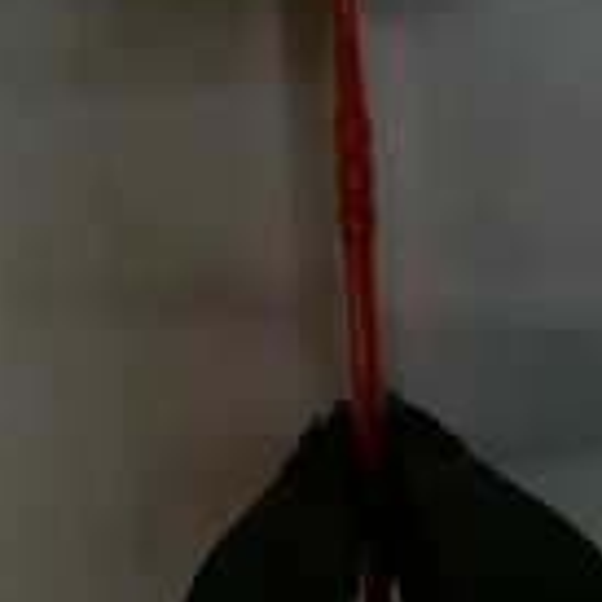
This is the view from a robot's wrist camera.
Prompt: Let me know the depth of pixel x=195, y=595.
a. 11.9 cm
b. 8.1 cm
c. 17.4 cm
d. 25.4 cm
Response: b

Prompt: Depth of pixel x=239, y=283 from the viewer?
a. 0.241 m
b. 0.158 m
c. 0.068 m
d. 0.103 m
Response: b

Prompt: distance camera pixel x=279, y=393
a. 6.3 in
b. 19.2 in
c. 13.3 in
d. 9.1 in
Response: a

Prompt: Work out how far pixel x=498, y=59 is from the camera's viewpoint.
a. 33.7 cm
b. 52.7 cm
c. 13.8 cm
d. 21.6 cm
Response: c

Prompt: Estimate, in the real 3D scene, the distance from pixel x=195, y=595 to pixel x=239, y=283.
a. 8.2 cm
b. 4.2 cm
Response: a

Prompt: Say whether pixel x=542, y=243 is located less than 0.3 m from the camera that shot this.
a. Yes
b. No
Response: a

